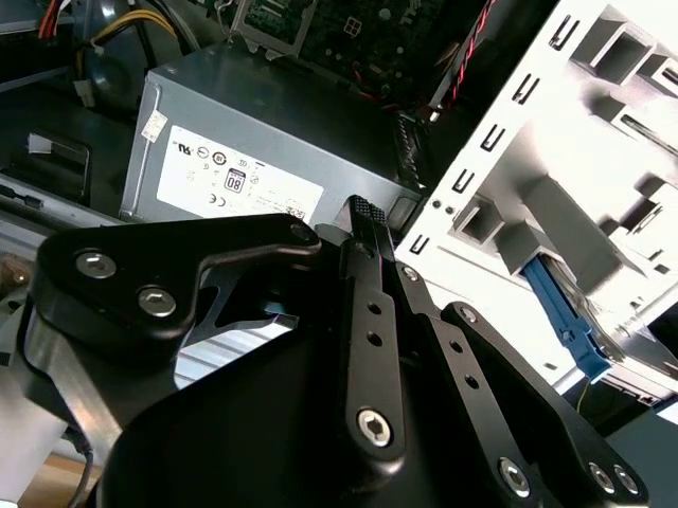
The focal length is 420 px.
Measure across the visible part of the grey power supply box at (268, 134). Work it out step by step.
Physical size ≈ 14.7 cm
Edges: (135, 131), (393, 137)
Size in the image = √((393 - 135)² + (137 - 131)²) = 258 px
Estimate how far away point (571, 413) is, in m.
0.089
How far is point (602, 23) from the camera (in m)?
0.280
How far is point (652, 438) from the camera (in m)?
1.691
